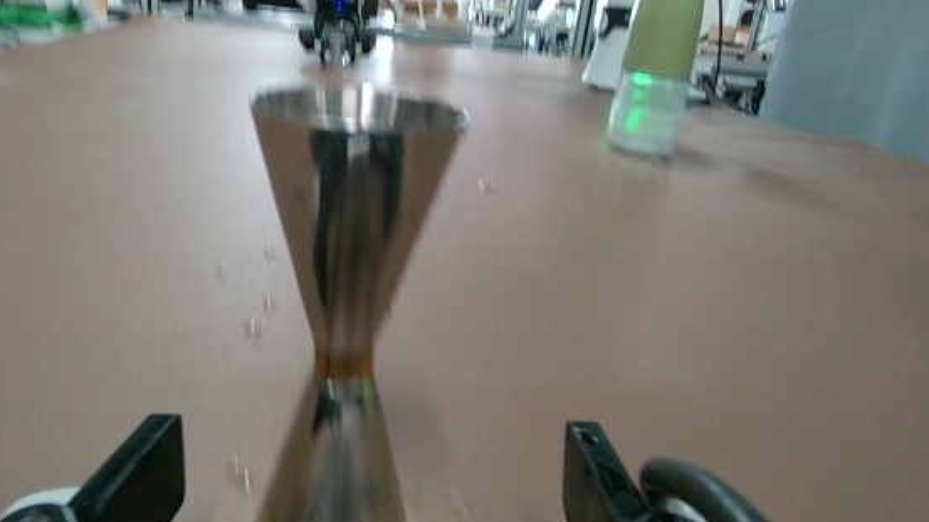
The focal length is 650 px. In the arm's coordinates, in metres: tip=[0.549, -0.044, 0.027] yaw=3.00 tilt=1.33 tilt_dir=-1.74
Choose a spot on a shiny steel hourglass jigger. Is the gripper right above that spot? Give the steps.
Shiny steel hourglass jigger: at (353, 316)
Where the gripper would land: (374, 451)
Gap right in the image ~ -0.007 m
Gap up in the image ~ -0.006 m (as if seen from straight overhead; perspective puts the point's pixel above the landing spot)
Image right, in the arm's axes = (cos(yaw), sin(yaw)) = (cos(3.00), sin(3.00)) = (-0.990, 0.141)
Image up, in the arm's axes = (-sin(yaw), cos(yaw)) = (-0.141, -0.990)
Move = gap right * image right + gap up * image up = -0.007 * (-0.990, 0.141) + (-0.006) * (-0.141, -0.990) = (0.008, 0.005) m
Goal = tip + move = (0.549, -0.044) + (0.008, 0.005) = (0.557, -0.039) m
Distance to move = sqrt(0.008**2 + 0.005**2) = 0.009 m
Lined up (within 0.02 m)? 0.009 < 0.02, so yes
